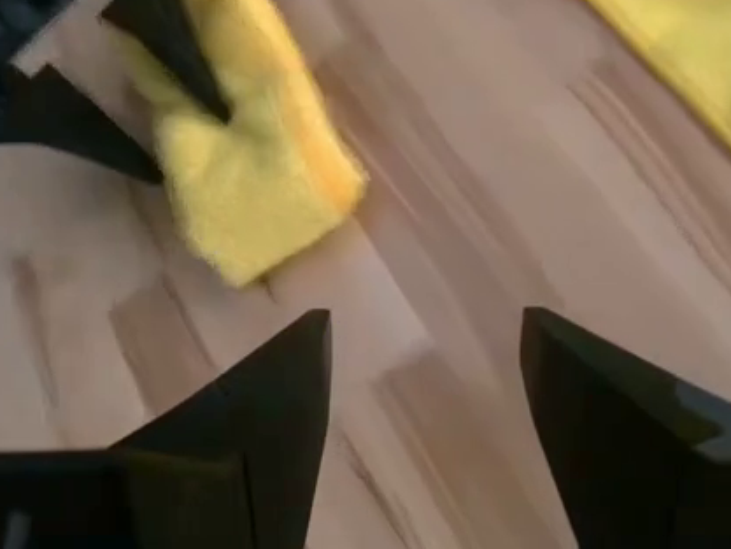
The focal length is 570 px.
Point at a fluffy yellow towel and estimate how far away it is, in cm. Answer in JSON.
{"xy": [265, 174], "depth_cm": 24.5}
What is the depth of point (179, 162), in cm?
25.6
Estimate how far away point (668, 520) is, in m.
0.06
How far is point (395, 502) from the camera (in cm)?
22.6
